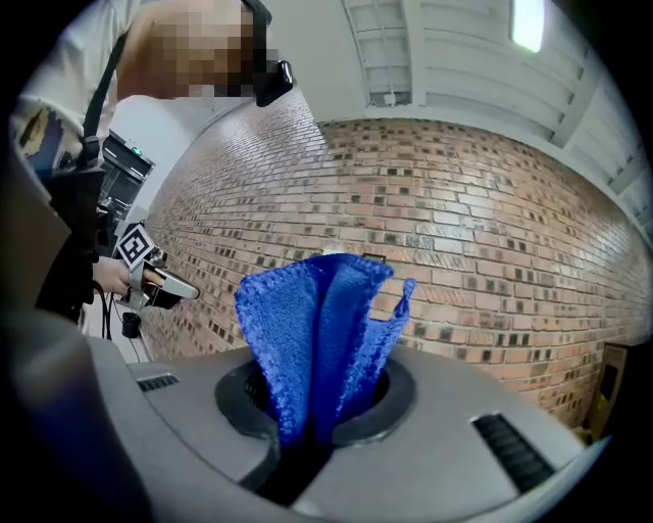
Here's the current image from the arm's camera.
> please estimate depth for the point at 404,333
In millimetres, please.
459 millimetres
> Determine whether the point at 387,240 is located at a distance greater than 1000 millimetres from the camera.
no
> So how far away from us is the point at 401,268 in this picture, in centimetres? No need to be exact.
53 centimetres
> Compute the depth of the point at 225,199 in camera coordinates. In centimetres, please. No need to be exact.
100 centimetres
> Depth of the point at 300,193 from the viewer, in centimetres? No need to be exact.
77 centimetres
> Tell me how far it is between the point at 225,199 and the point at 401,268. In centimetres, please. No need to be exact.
124 centimetres
